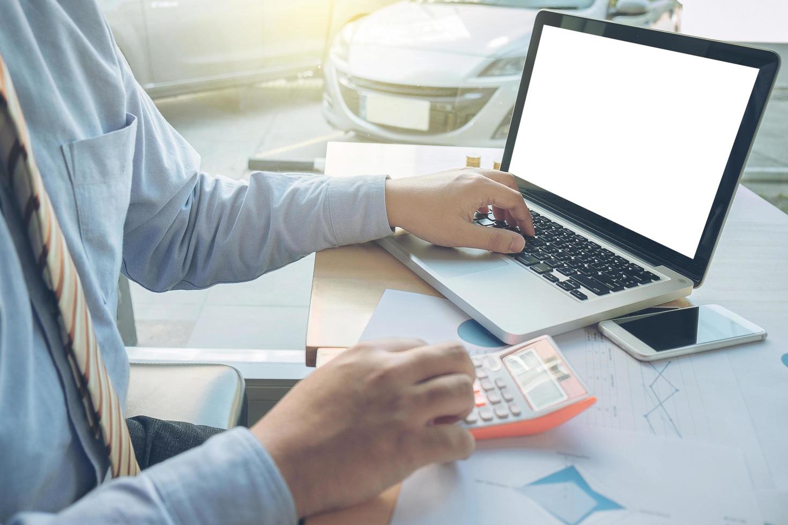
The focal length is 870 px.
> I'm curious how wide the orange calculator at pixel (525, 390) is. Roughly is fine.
~84 mm
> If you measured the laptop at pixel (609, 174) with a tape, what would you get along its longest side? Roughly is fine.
~334 mm
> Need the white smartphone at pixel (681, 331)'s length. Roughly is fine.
~130 mm
